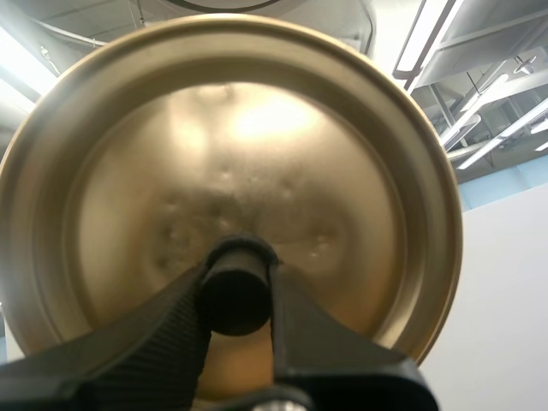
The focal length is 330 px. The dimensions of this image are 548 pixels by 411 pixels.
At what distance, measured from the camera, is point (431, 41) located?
1644 mm

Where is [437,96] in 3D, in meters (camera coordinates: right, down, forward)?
(1.660, -1.145, 3.494)

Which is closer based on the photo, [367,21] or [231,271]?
[231,271]

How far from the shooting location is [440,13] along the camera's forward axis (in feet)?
4.889

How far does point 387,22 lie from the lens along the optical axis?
1604 mm

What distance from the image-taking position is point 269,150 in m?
0.138

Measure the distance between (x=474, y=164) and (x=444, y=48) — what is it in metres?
3.074

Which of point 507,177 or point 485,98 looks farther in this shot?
point 507,177

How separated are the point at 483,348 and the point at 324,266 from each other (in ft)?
1.427

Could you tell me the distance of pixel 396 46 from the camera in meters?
1.751

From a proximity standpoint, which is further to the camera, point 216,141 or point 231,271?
point 216,141

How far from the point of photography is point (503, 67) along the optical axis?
9.472 ft

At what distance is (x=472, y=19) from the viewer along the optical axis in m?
2.043

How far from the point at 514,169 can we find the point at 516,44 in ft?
9.459

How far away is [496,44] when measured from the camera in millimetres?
2406

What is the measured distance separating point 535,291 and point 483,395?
16.0cm

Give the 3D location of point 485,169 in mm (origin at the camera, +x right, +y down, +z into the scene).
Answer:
(3018, -520, 4840)
